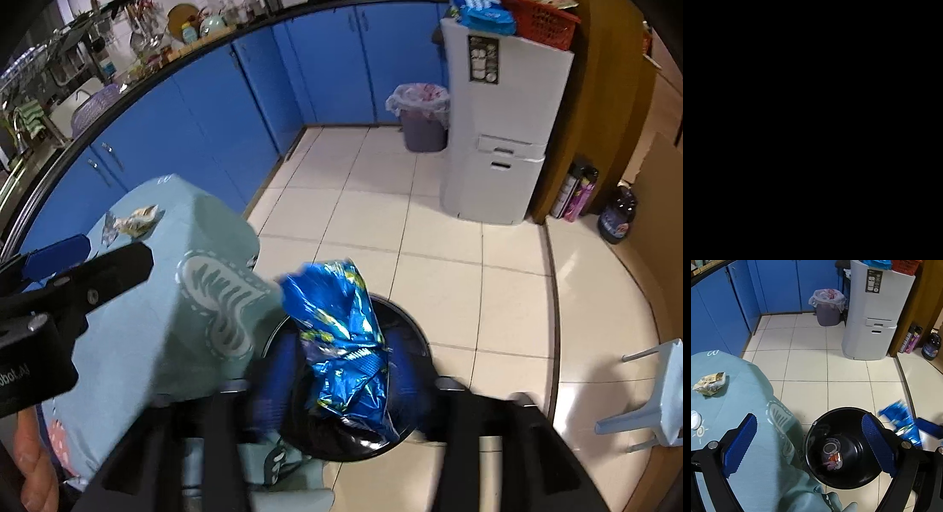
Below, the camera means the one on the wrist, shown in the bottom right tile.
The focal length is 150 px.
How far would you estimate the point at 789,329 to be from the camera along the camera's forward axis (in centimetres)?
126.4

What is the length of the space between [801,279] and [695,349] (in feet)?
3.463

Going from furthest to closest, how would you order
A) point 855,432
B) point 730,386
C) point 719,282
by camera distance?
point 719,282
point 855,432
point 730,386

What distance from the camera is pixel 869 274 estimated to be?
49.6cm

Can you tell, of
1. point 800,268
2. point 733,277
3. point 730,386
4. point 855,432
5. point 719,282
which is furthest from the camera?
point 800,268

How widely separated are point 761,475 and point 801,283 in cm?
141.1

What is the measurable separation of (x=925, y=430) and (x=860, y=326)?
0.788m

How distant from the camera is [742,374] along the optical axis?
272mm

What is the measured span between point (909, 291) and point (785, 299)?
113.3cm

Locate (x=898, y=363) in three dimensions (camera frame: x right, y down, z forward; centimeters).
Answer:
(65.9, -17.2, 103.5)

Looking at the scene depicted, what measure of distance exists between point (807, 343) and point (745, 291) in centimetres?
74.3

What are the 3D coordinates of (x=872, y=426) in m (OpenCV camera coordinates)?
(0.039, 0.029, 0.095)

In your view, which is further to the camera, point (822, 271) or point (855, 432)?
point (822, 271)

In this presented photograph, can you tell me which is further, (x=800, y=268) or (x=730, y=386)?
(x=800, y=268)

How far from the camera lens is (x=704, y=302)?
1.728 ft

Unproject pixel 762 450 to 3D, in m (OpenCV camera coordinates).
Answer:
(-0.082, 0.101, 0.196)

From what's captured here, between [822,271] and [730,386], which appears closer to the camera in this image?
[730,386]

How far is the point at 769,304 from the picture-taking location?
128.3cm

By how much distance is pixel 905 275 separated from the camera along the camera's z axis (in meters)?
0.464

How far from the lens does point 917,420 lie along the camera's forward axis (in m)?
0.173

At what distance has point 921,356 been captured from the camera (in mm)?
1039

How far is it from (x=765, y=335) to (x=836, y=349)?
667 millimetres

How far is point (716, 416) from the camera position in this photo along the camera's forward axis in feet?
0.734
